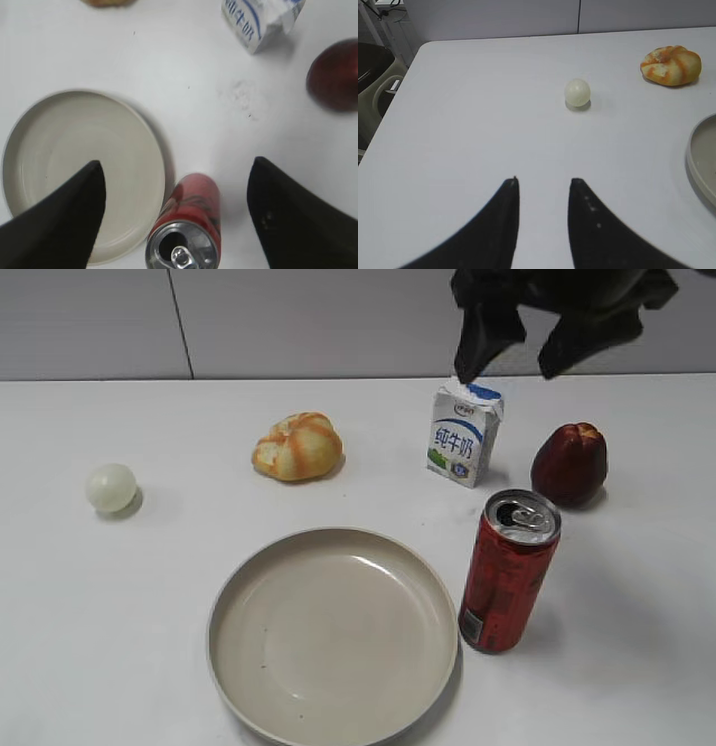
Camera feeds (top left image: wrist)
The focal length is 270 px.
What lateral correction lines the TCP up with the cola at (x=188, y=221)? right by 0.8cm
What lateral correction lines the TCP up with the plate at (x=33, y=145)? left by 17.9cm
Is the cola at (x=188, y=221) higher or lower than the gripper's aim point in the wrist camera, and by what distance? down by 6.6cm
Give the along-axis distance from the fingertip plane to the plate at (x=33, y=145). 21.4cm
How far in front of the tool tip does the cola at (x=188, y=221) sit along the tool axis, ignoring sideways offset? 4.5cm
